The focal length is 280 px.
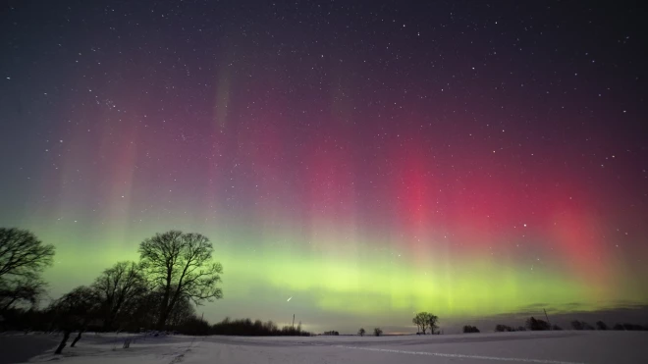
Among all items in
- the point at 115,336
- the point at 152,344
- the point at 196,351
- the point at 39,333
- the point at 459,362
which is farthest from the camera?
the point at 39,333

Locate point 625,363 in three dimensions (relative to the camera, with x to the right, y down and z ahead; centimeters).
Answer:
(1496, 900, 1399)

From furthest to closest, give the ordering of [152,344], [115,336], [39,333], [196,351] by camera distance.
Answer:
[39,333] > [115,336] > [152,344] > [196,351]

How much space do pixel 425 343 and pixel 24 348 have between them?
3605 cm

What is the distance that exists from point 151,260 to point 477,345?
42.4m

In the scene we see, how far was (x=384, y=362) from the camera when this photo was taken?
1755 centimetres

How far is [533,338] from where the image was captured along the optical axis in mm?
30172

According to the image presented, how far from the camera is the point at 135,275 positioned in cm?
4741

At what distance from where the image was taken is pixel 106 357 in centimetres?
1834

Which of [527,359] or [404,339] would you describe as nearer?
[527,359]

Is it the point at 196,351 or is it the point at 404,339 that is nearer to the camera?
the point at 196,351

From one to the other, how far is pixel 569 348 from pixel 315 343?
24.3 meters

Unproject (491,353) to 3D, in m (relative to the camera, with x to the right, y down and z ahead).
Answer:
(11.24, 11.53, 18.95)

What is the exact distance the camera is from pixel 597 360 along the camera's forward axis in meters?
15.2

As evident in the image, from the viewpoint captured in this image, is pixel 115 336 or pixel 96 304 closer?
pixel 96 304

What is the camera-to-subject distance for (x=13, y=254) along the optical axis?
38.6 metres

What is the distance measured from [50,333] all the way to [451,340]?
50729 mm

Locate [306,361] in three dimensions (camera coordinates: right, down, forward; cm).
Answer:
(-108, 1128, 1773)

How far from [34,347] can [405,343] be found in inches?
1348

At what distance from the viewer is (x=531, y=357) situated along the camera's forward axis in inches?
665

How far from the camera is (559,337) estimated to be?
3011 centimetres

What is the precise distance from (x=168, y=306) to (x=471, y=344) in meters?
38.1

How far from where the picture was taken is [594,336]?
1138 inches
